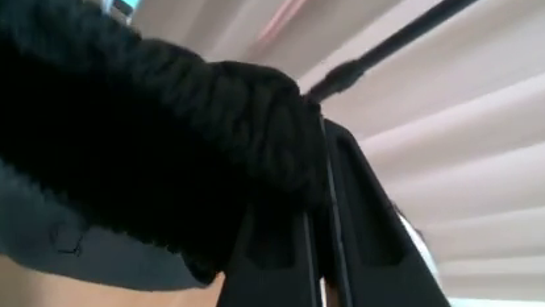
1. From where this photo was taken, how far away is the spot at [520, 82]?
approx. 68.3 cm
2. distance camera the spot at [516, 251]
approx. 110.4 cm
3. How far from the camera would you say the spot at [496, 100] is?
approx. 75.2 cm
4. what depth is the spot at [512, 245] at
approx. 109.6 cm
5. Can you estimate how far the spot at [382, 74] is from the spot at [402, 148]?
approx. 20.7 cm
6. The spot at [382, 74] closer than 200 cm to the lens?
yes
